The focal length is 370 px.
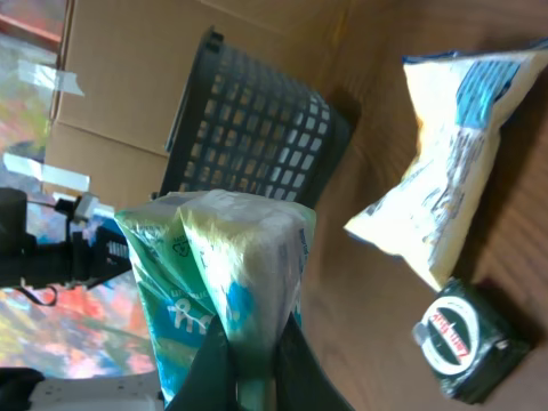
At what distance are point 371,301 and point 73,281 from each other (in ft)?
1.22

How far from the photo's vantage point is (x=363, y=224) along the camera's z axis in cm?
38.1

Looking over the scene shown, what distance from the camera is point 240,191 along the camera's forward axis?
0.63 meters

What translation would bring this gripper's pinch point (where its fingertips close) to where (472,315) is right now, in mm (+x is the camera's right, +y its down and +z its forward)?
(146, 43, 175)

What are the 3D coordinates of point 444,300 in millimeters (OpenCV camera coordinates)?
(131, 74, 297)

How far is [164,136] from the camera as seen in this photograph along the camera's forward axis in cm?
93.4

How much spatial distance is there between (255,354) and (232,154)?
1.740ft

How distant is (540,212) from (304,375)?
0.910 feet

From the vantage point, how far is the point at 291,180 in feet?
2.10

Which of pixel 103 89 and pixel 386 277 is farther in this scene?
pixel 103 89

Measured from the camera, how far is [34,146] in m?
0.91

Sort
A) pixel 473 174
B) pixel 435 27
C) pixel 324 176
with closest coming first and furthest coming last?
pixel 473 174
pixel 435 27
pixel 324 176

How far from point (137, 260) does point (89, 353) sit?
134.3 centimetres

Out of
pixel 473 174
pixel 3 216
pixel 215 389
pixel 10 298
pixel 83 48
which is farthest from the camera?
pixel 10 298

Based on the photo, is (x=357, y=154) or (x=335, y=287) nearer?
(x=335, y=287)

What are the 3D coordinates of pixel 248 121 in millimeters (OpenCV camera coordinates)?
(-41, -130, 571)

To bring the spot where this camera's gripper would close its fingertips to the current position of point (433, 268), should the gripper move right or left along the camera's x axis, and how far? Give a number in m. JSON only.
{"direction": "right", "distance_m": 0.137}

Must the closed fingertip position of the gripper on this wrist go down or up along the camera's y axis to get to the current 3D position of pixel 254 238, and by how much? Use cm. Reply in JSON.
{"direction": "up", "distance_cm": 2.8}

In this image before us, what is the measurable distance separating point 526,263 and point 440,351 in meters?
0.09

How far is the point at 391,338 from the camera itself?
0.38 m

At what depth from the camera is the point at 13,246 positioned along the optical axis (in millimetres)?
424

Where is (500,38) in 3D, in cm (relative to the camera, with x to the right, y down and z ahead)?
(21.4, -15.9, 36.7)

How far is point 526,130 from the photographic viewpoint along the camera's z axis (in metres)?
0.31

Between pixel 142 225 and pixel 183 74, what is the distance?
0.87m

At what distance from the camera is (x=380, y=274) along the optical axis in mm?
430

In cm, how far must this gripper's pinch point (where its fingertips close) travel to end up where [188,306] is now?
1.7
